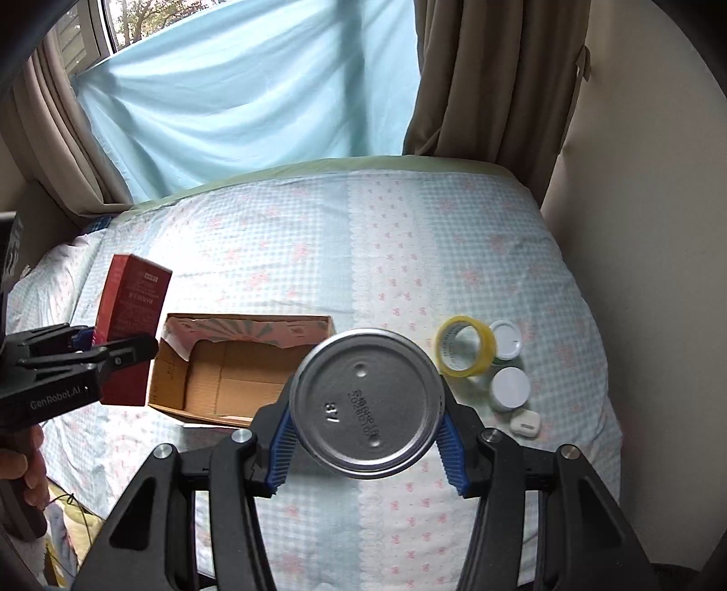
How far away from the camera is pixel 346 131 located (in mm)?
848

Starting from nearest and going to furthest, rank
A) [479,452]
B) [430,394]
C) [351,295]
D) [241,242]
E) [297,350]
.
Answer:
[479,452] → [430,394] → [297,350] → [351,295] → [241,242]

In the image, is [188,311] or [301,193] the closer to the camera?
[188,311]

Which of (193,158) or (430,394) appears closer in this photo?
(430,394)

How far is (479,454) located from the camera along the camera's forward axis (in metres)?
0.070

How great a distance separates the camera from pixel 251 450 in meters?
0.070

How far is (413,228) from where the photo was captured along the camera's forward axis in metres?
0.593

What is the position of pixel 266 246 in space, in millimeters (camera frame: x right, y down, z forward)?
(-223, -149, 597)

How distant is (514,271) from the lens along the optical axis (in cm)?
52.8

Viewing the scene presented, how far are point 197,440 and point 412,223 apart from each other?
62.9cm

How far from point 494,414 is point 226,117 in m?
1.167

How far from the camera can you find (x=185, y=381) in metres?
0.453

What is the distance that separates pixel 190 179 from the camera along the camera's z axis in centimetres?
93.1

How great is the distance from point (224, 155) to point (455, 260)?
0.947m

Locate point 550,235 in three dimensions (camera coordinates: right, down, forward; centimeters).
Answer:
(48.5, -19.8, 58.9)

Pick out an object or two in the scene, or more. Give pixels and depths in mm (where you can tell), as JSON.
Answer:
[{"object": "white earbud case", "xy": [525, 423], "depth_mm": 377}, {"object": "yellow tape roll", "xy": [464, 346], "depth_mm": 470}, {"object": "metal can", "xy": [366, 403], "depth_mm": 94}, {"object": "wall", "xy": [645, 182]}, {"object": "open cardboard box", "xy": [227, 378], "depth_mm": 461}, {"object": "bed", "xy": [364, 237], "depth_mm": 590}]

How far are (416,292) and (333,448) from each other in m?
0.457

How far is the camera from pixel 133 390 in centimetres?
15.2
